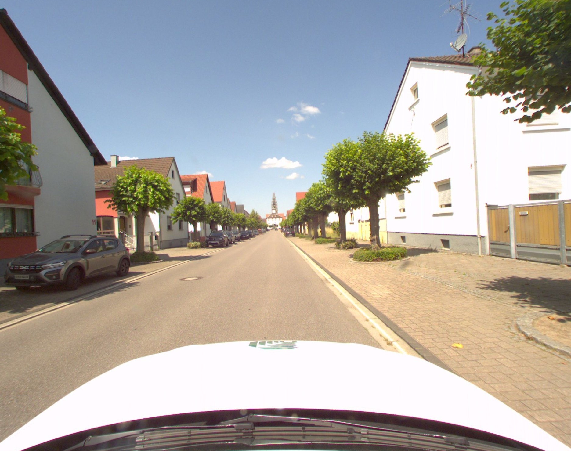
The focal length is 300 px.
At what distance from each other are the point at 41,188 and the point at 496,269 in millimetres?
17731

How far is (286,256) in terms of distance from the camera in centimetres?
1626

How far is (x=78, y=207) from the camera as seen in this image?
15.6 metres

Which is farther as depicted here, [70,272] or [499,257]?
[499,257]

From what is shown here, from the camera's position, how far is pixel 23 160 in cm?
708

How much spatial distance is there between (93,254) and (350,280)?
8.03 m

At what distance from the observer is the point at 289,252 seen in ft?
62.1

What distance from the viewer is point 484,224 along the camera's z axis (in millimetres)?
10936

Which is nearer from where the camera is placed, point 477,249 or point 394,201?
point 477,249

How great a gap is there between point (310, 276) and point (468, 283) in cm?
414

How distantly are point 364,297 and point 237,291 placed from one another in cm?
293

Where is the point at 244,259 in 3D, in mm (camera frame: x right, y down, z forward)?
(-2096, 1705, 14931)

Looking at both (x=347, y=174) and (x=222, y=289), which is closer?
(x=222, y=289)

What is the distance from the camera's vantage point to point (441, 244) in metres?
13.8

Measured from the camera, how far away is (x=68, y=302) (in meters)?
6.78

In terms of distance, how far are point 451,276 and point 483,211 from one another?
4603 mm

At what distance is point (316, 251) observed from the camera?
1861 cm

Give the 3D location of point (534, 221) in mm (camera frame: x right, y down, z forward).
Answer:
(7124, -115, 8956)

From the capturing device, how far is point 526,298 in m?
5.42

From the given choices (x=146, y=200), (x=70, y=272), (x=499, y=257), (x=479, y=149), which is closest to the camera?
(x=70, y=272)

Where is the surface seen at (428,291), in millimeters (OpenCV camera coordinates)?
(3016, 1374, 6446)

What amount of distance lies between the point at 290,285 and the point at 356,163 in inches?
238

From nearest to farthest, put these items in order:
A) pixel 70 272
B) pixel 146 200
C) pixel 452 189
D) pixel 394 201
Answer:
pixel 70 272, pixel 452 189, pixel 146 200, pixel 394 201
